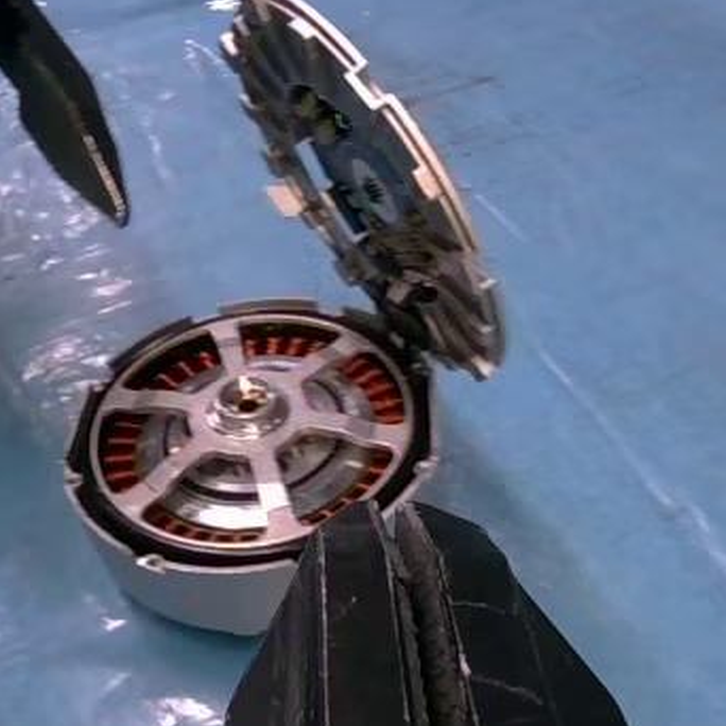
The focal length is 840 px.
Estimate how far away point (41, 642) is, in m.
0.201
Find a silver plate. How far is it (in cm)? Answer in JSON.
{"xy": [378, 196], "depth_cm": 16.4}
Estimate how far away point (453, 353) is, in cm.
18.3
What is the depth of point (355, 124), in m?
0.150
